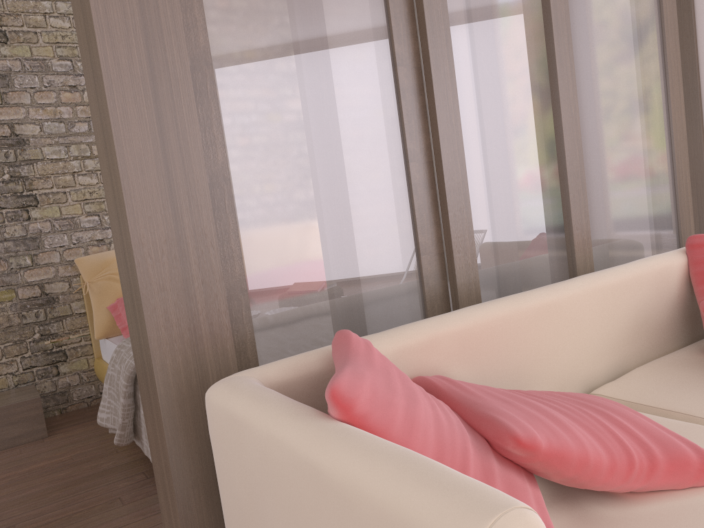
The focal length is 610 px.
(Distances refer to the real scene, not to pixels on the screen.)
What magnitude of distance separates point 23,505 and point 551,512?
92.4 inches

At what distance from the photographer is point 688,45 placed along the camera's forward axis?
11.6 feet

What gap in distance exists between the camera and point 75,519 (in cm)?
240

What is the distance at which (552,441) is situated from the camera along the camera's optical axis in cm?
112

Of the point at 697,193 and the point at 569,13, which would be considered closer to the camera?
the point at 569,13

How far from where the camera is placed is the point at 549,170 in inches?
88.0

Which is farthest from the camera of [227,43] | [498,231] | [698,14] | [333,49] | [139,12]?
[698,14]

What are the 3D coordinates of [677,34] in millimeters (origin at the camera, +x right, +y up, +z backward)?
(1365, 965, -2557)

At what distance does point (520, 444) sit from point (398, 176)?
3.42 feet

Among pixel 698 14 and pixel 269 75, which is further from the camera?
pixel 698 14

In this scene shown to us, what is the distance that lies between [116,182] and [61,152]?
286 centimetres

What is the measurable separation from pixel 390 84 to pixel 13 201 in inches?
113

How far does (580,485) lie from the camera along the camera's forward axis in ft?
3.74

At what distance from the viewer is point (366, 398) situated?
1002 millimetres

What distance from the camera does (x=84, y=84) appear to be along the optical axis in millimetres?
3957

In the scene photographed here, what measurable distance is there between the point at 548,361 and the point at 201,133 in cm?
117

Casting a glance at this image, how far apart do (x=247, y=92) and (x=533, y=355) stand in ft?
3.57

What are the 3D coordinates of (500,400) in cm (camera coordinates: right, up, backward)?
(32, -30, -133)

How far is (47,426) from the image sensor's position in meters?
3.68

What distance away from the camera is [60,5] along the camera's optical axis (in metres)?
3.88

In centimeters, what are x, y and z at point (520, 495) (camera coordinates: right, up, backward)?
(29, -40, -105)

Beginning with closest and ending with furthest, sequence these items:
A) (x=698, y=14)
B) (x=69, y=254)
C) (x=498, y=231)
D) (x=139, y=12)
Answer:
(x=139, y=12) < (x=498, y=231) < (x=698, y=14) < (x=69, y=254)

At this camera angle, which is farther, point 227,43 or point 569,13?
point 569,13
